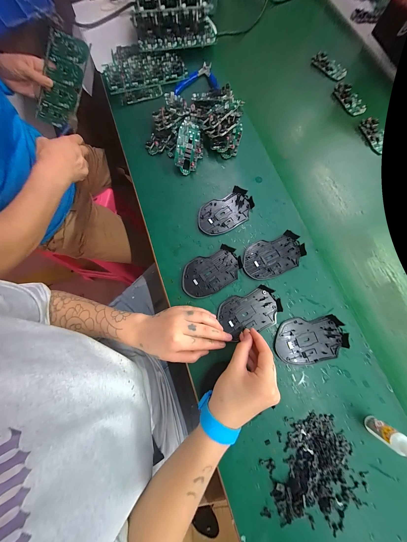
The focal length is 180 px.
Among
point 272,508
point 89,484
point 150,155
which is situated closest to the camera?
point 89,484

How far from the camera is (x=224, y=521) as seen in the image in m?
0.523

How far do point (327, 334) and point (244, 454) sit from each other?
0.230 meters

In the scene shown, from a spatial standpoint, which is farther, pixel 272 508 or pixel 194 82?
pixel 194 82

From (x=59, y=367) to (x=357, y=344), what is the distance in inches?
16.95

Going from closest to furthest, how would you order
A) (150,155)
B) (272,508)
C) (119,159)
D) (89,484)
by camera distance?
(89,484) → (272,508) → (150,155) → (119,159)

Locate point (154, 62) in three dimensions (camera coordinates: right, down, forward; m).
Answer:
(-0.122, -0.519, 0.446)

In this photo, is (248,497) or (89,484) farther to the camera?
(248,497)

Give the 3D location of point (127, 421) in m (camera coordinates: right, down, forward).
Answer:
(-0.110, 0.216, 0.258)

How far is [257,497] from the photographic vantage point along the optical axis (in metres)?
0.259

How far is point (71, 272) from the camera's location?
1.058 metres

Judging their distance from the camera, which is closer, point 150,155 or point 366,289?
point 366,289

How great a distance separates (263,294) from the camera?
1.058 ft

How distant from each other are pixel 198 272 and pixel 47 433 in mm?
262

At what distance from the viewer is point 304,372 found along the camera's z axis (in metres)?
0.294

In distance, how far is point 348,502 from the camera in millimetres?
252

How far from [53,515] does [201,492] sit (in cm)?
16.4

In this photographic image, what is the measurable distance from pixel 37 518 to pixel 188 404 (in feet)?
1.046

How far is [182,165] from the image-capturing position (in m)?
0.376

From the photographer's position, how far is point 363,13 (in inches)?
19.41

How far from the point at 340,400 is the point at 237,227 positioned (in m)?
0.338

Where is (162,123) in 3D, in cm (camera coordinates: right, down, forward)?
(-8.9, -32.2, 39.2)

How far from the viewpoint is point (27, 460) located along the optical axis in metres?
0.141
